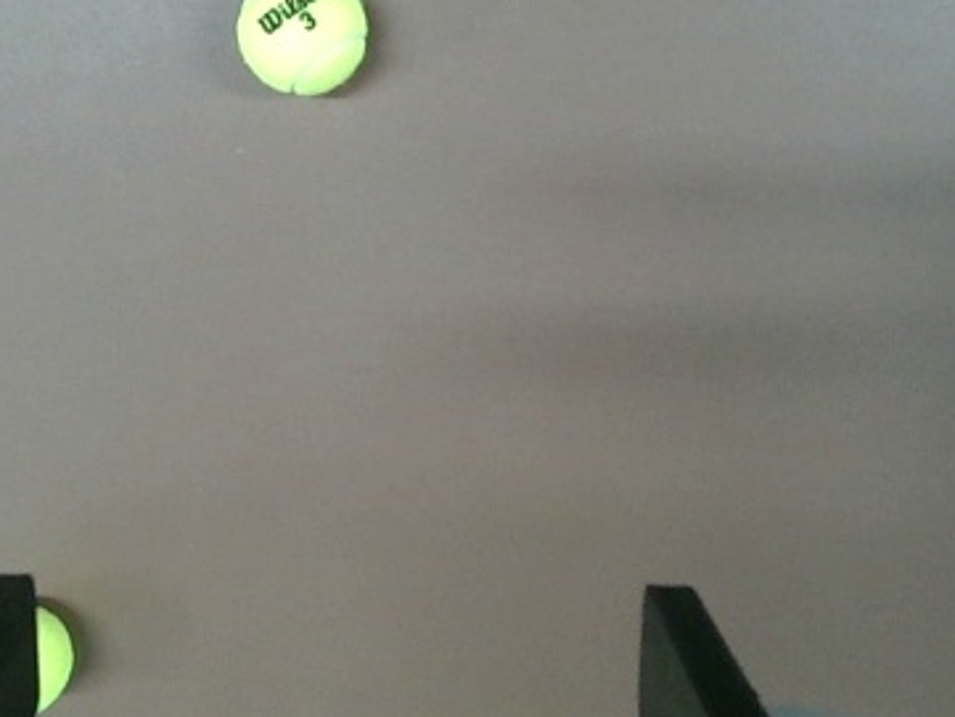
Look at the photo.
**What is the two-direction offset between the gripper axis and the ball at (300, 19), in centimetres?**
4.4 to the left, 15.0 up

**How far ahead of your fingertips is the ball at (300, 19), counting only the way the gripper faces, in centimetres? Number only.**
37.4

